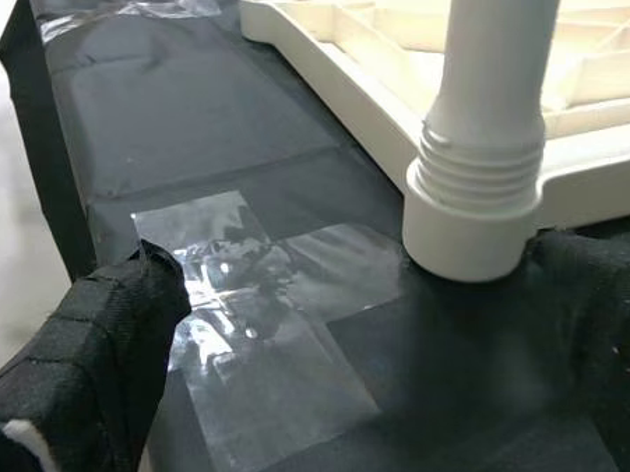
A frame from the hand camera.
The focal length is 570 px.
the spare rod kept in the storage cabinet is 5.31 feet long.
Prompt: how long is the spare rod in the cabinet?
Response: 5.31 feet

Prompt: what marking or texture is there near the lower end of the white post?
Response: it has raised rings running around it.

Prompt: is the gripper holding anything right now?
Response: no, there's nothing clearly held between its dark fingers.

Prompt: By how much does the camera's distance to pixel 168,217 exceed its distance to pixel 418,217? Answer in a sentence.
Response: Behind pixel 418,217, at a greater camera distance, sits pixel 168,217, by 5 cm.

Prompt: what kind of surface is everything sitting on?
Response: a black, sheet-like covering

